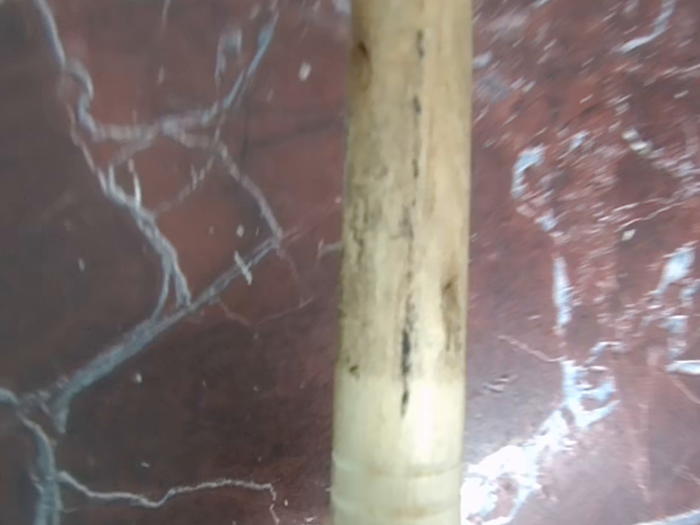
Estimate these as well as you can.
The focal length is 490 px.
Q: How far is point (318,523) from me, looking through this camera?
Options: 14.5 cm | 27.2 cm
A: 14.5 cm
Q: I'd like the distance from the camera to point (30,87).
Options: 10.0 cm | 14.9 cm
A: 14.9 cm
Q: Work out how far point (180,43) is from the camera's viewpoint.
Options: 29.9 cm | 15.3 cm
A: 15.3 cm
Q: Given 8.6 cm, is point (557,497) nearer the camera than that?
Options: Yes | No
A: No
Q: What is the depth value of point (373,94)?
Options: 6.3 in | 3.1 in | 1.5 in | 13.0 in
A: 3.1 in
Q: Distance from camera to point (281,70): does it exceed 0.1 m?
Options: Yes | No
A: Yes
